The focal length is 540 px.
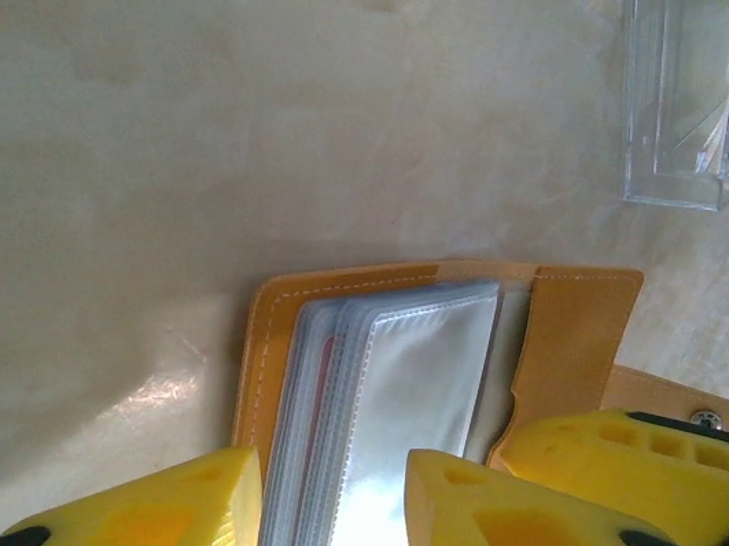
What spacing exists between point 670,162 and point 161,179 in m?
0.202

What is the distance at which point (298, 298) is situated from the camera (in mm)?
113

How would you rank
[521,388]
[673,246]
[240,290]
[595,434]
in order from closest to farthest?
1. [240,290]
2. [595,434]
3. [521,388]
4. [673,246]

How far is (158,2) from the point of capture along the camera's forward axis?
0.265ft

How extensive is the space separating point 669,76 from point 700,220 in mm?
112

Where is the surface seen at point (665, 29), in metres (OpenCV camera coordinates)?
(0.101, -0.082, 0.188)

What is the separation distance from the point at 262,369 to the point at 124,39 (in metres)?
0.066

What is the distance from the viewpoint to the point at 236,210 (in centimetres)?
10.1

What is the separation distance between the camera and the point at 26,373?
0.084 m

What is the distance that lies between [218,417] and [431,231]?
7.0cm

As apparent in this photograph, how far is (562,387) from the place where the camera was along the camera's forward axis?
197 mm

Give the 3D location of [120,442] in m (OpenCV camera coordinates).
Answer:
(-0.047, 0.032, 0.100)

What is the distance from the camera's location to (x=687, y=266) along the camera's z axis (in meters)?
0.291

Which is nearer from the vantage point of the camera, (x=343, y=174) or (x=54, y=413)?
(x=54, y=413)

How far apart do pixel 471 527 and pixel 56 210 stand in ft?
0.243

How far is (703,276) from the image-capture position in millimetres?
317

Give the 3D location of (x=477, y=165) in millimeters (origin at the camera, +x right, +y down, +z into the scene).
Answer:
(30, -29, 146)

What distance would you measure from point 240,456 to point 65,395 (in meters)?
0.034

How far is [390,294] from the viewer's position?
0.128 m

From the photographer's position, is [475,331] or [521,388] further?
[521,388]

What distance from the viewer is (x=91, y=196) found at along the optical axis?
0.272 ft

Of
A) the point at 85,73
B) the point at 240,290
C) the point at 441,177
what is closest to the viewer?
the point at 85,73

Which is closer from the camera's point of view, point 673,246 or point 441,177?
point 441,177
